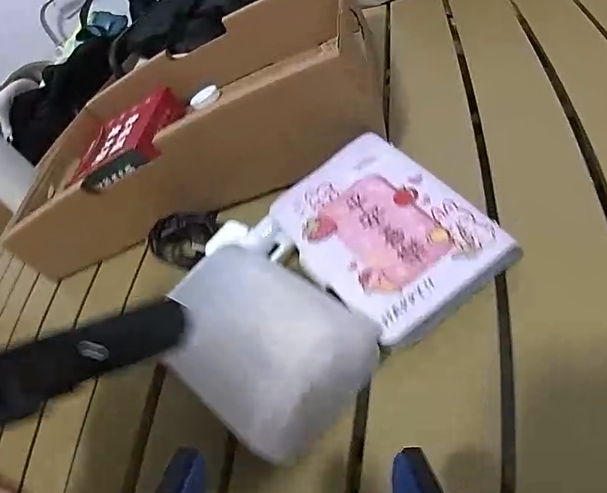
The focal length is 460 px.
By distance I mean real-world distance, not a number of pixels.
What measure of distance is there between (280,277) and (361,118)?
11.8 cm

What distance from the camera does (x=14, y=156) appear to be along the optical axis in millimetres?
501

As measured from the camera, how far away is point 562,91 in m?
0.245

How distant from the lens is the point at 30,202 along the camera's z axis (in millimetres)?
375

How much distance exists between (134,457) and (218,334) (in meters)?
0.095

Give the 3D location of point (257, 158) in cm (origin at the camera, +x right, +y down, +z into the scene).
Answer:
(-2.7, -5.3, 27.5)

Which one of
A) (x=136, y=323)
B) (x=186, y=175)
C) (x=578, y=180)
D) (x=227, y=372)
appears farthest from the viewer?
(x=186, y=175)

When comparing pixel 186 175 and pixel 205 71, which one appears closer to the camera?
pixel 186 175

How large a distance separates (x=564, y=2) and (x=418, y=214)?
29.2cm

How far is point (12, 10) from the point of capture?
1.003 meters

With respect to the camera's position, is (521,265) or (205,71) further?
(205,71)

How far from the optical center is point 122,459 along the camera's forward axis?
21.2cm

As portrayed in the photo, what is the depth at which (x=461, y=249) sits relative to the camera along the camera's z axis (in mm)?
183

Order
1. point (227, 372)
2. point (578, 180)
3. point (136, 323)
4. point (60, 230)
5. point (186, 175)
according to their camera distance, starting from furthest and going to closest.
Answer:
point (60, 230) → point (186, 175) → point (578, 180) → point (227, 372) → point (136, 323)

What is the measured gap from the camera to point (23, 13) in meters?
1.012

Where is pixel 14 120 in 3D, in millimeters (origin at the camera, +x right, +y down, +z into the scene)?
(-521, -258, 711)

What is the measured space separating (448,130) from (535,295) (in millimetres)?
126

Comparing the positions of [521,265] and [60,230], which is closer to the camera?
[521,265]

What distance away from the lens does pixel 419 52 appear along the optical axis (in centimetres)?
33.6

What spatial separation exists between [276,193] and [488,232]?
0.147 meters

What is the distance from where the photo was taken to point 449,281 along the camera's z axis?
0.177m

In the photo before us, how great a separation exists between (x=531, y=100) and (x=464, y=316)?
15.7 centimetres

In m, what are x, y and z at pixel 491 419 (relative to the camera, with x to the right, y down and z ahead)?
(0.068, 0.060, 0.148)
